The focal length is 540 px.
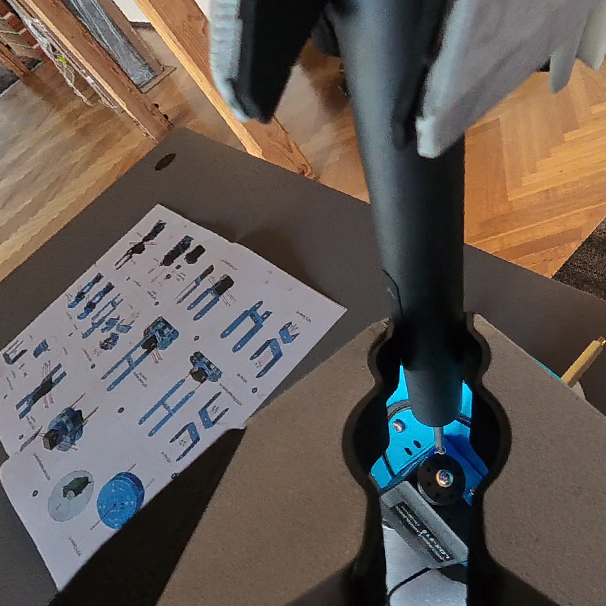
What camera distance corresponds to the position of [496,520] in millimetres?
70

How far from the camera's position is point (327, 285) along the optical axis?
0.470 meters

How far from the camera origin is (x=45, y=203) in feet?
17.634

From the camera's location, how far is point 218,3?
0.067m

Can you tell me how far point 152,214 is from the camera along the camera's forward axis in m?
0.763

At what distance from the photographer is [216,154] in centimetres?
78.2

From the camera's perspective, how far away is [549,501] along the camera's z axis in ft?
0.231

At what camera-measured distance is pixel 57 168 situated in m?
5.870

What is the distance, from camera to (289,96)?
4.192m
